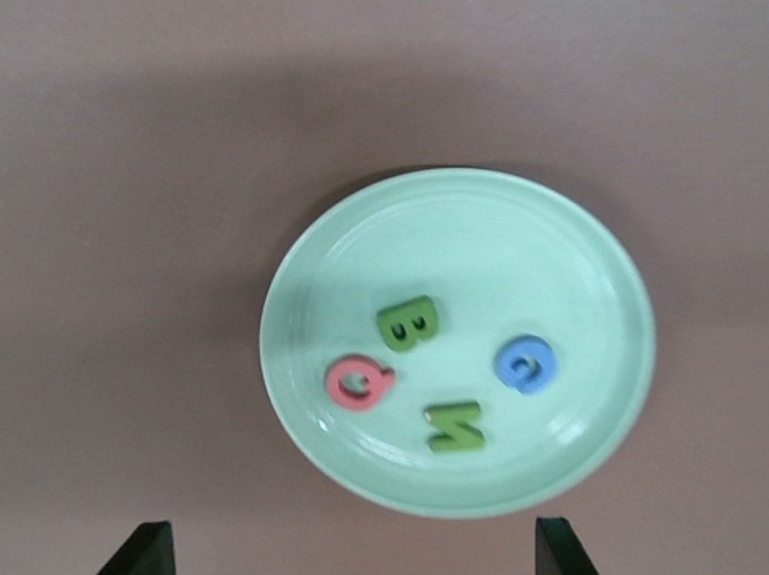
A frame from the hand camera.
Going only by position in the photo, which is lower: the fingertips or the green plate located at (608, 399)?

the fingertips

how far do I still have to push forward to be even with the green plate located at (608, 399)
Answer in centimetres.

16.0

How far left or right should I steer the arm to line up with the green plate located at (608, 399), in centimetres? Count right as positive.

12.5

